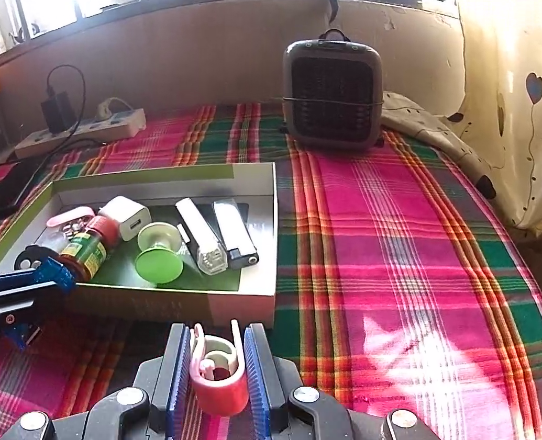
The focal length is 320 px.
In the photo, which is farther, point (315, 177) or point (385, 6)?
point (385, 6)

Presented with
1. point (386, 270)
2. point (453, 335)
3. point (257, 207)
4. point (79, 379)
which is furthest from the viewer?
point (257, 207)

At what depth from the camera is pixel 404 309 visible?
20.1cm

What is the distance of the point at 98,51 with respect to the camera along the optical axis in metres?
0.473

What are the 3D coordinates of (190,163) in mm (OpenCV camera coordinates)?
(-93, -68, 369)

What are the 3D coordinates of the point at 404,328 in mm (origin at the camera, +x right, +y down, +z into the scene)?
(89, 67, 189)

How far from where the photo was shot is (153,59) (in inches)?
19.36

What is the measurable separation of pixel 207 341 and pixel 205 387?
2.0 cm

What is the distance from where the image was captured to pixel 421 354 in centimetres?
17.3

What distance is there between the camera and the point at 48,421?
0.172 ft

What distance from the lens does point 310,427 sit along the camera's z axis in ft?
0.223

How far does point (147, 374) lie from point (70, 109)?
0.559 metres

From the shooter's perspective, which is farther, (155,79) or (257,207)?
(155,79)

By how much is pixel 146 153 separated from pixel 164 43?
234mm

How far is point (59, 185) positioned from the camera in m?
0.294

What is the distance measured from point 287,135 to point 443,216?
230 millimetres

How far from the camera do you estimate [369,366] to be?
0.169 metres

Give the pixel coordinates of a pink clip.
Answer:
(219, 378)
